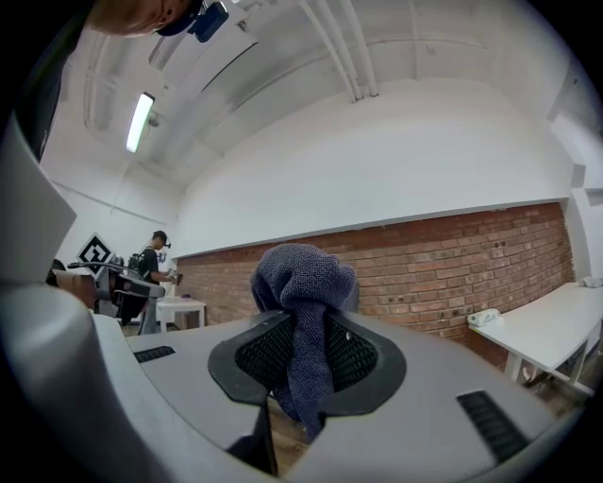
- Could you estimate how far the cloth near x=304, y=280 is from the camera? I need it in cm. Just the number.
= 9.2
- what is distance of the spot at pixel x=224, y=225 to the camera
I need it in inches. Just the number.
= 57.4
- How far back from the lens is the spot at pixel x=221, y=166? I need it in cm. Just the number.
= 195.0
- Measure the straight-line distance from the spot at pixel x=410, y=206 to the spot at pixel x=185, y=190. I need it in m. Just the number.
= 4.234
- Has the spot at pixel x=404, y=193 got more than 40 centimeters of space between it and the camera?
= yes
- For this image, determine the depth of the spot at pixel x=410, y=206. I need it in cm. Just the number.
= 64.5
